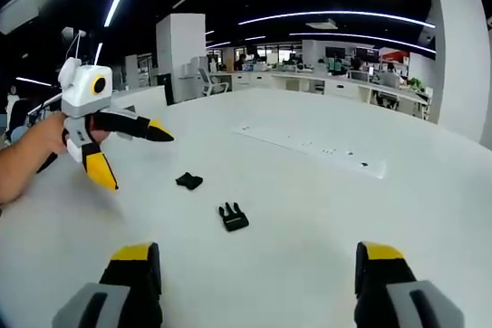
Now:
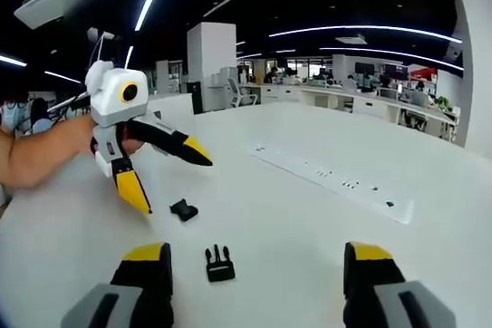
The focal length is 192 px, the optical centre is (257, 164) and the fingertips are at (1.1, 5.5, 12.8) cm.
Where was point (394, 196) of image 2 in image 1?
[368, 158]
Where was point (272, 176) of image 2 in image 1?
[260, 149]
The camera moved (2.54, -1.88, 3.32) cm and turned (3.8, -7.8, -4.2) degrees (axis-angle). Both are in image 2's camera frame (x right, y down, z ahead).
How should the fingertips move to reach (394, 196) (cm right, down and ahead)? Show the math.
Same point in image 1: (368, 158)
Lens distortion: too large to triangulate
Depth by eye ≈ 19.5 cm
Right of the camera ≈ 17.3 cm
Down from the camera ≈ 4.0 cm
From the fingertips = (right, down, depth) − fingertips = (17.3, 4.0, 19.5) − (1.1, 5.5, 12.8) = (16.2, -1.5, 6.7) cm
Between the fingers? no
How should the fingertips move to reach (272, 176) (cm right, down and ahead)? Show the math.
Same point in image 1: (260, 149)
Lens distortion: small
Corrected for the turn = (260, 149) rotated by (-3.8, 7.8, 4.2) degrees = (287, 163)
Parallax in x = 287 − 272 = 15 px
Pixels from centre = 287 − 257 = 30 px
Depth = (focal length × move right − pixels from centre × move ahead) / parallax = (192 × 2.54 − 30 × 3.32) / 15 = (487.68 − 99.6) / 15 = 388.08 / 15 = 25.9 cm
Right of the camera = (x − centre x) × depth / focal length = (272 − 257) × 25.9 / 192 = 2.0 cm
Down from the camera = (y − centre y) × depth / focal length = (176 − 164) × 25.9 / 192 = 1.6 cm
From the fingertips = (right, down, depth) − fingertips = (2.0, 1.6, 25.9) − (1.1, 5.5, 12.8) = (0.9, -3.9, 13.1) cm
Between the fingers? no
